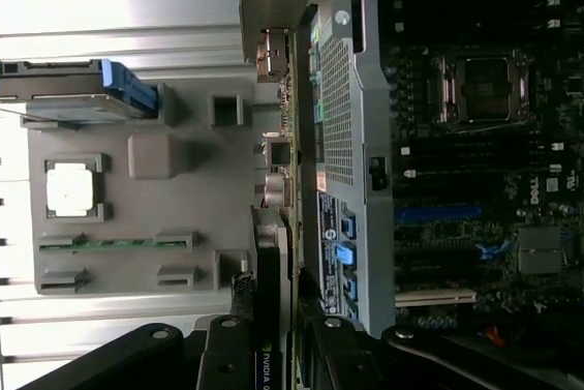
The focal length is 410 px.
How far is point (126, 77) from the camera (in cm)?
26.4
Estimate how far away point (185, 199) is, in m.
0.40
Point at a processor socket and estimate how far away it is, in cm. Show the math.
Position in the image: (485, 83)
Endpoints: (441, 88), (527, 88)
Size in pixels = 527 - 441 = 86 px
Actual size ≈ 8.5 cm
Depth = focal length · actual size / size in pixels = 410 · 8.5 / 86 = 40.5 cm
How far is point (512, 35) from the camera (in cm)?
38.7
